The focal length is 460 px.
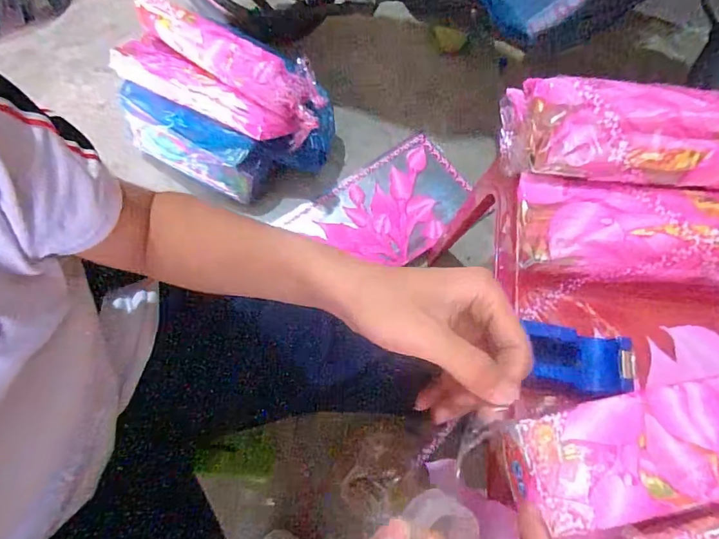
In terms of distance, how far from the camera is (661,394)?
1.225 feet

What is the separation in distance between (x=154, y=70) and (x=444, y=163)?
2.164 feet

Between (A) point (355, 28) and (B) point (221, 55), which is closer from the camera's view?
(B) point (221, 55)

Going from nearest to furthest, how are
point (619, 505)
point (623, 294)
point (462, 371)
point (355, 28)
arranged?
point (462, 371)
point (619, 505)
point (623, 294)
point (355, 28)

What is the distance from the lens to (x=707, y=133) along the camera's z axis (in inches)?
15.46

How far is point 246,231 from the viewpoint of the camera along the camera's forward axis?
352 millimetres

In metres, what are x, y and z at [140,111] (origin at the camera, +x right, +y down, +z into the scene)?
(-0.473, -0.342, 0.987)

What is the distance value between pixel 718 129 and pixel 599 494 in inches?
12.60

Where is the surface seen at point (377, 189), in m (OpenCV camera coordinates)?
(0.041, -0.184, 1.053)

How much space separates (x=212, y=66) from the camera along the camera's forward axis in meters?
0.895

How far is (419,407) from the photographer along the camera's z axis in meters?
0.284

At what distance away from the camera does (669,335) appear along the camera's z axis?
45.1 centimetres

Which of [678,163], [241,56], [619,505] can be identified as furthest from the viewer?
[241,56]

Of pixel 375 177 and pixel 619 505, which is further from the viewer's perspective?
pixel 375 177

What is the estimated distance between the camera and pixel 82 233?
330mm

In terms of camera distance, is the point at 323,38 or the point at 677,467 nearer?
the point at 677,467

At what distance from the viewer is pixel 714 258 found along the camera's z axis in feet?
1.377

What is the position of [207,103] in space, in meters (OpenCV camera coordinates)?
(-0.308, -0.335, 0.922)

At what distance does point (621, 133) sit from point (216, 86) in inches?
30.28

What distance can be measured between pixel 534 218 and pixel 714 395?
203 millimetres

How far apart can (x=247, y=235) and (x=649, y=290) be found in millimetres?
388

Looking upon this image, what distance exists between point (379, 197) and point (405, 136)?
0.188 meters

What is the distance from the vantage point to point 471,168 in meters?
1.073
